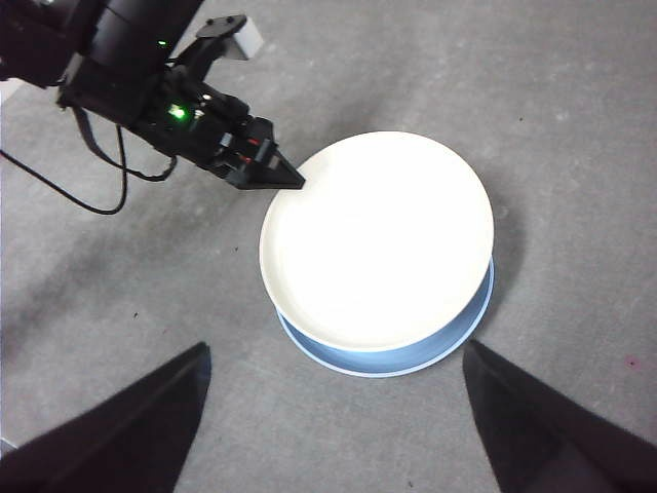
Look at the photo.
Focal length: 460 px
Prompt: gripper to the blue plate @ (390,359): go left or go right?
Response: right

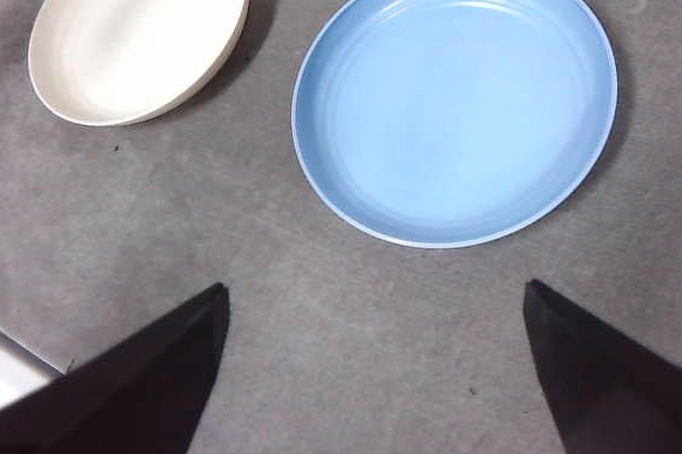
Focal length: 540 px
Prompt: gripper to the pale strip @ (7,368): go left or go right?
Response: left

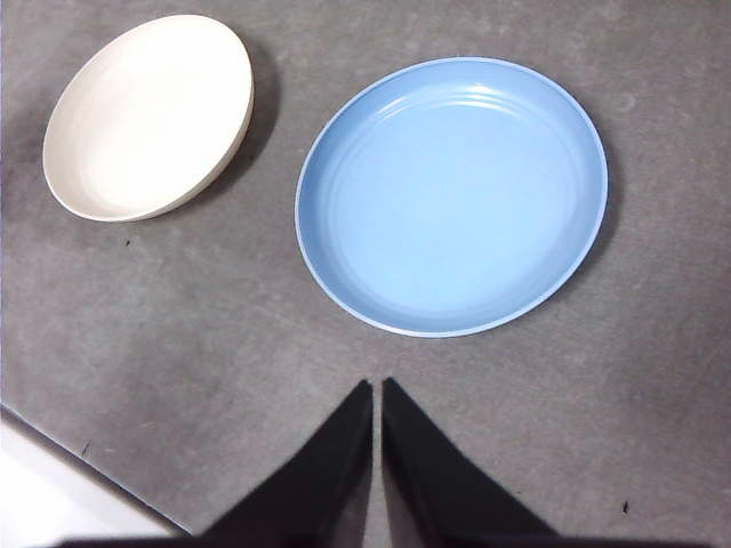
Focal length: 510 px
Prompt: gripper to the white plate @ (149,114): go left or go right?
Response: left

